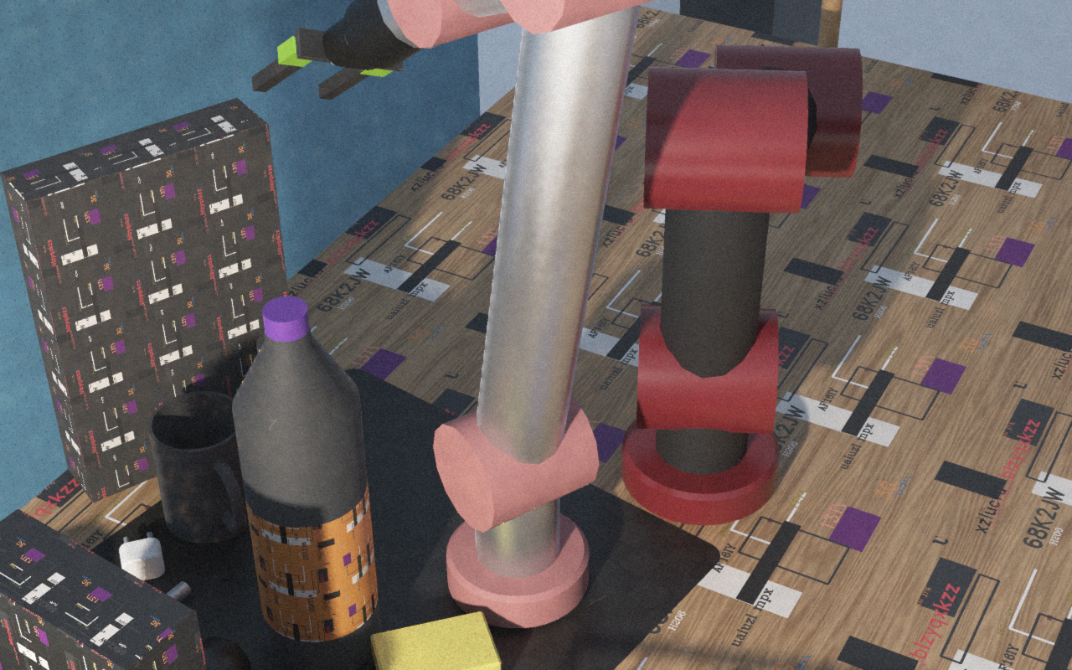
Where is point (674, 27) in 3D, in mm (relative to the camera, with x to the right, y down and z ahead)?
(177, -392, 2144)

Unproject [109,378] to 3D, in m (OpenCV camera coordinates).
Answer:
(-0.348, 0.035, 1.373)

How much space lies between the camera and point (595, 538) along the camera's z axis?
4.554ft

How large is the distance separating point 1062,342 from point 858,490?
1.004 feet

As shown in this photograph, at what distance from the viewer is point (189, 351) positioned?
4.621ft

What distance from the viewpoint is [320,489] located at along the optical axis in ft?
3.805

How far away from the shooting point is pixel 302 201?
2.088 meters

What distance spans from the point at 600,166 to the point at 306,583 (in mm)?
389

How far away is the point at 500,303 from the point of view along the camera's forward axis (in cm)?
112.9

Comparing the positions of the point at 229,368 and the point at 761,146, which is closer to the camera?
the point at 761,146

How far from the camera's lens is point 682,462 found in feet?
4.581

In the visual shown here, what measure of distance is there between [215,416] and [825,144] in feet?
1.789

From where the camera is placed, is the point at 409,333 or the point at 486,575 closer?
the point at 486,575

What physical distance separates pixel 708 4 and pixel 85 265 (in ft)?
4.848

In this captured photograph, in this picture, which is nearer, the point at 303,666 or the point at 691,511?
the point at 303,666

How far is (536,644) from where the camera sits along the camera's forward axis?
129.4cm

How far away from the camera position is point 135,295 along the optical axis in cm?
134.8
